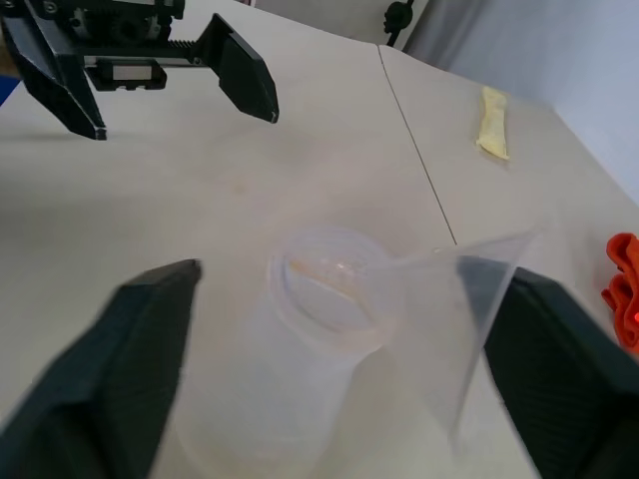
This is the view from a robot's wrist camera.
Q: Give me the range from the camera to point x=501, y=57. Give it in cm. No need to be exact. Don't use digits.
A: ninety-seven centimetres
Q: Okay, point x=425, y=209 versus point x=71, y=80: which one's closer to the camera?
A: point x=71, y=80
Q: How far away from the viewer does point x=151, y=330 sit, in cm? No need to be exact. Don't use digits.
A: seven centimetres
